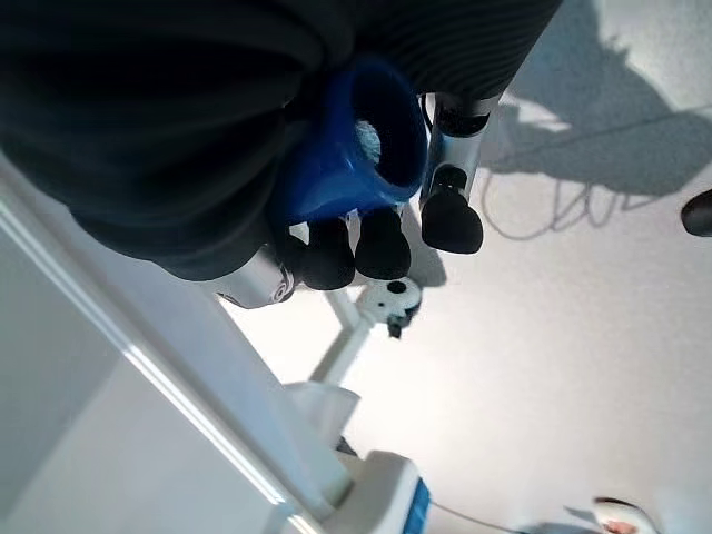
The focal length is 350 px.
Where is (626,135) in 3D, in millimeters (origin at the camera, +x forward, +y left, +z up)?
(455, -370, 192)

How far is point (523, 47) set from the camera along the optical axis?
0.086 m

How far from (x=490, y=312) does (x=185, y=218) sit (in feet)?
2.387

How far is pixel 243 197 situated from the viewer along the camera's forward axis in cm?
7.2

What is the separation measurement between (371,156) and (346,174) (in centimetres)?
2.7

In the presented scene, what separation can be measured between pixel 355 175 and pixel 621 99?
531 millimetres

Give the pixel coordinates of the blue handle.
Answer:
(357, 157)

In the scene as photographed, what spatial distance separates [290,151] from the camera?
0.093 meters

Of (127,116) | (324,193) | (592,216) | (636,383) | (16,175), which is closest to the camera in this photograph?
(127,116)

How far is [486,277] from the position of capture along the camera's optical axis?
666 mm

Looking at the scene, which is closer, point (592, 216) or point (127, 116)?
point (127, 116)

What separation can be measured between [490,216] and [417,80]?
548 millimetres

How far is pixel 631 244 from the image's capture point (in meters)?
0.525

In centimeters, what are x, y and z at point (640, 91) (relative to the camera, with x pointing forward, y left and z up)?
(42.4, -36.3, 23.3)

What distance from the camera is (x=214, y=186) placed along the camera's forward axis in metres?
0.062

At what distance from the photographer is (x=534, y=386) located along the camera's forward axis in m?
0.777

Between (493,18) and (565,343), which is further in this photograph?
(565,343)

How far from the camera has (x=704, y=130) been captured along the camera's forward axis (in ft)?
1.364
